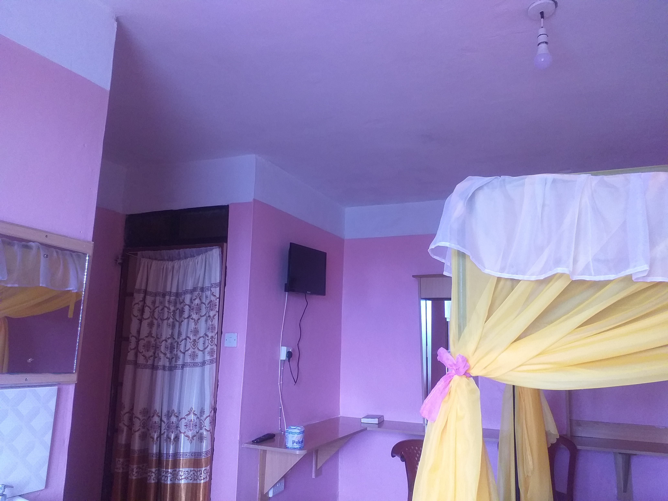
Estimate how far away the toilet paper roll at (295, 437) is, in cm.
304.9
